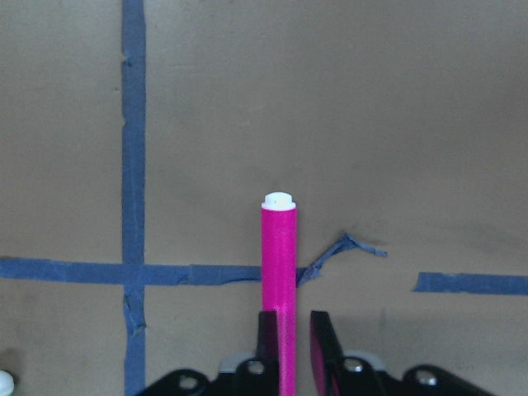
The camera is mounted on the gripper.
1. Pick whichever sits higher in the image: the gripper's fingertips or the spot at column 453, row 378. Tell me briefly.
The gripper's fingertips are higher in the image.
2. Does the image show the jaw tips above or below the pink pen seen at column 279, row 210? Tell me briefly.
In the image, the jaw tips are below the pink pen seen at column 279, row 210.
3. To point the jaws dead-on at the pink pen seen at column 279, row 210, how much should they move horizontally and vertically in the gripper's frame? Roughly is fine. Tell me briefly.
It needs 0.01 meters to the left and 0.05 meters up.
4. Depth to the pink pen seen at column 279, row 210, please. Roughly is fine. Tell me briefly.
Roughly 0.17 meters.
